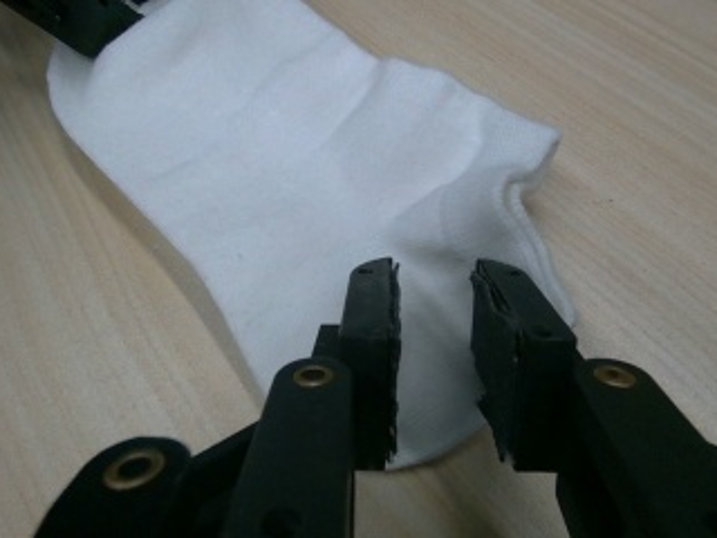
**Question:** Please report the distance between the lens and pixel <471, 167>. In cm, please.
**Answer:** The range from the camera to pixel <471, 167> is 11cm.

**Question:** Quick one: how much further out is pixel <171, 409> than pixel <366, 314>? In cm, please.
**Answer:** The range offset of pixel <171, 409> beyond pixel <366, 314> is 4cm.

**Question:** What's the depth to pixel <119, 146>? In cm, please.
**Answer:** Looking through the camera, pixel <119, 146> is about 14cm away.

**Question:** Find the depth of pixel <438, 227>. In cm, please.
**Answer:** In camera coordinates, pixel <438, 227> has a depth of 10cm.

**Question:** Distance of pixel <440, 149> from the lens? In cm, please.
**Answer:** The distance from the camera to pixel <440, 149> comes out to 12cm.

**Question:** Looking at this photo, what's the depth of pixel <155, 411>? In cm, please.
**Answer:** The picture puts pixel <155, 411> at a depth of 12cm.

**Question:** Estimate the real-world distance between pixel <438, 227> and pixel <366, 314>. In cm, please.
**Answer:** The direct distance between pixel <438, 227> and pixel <366, 314> works out to 4cm.

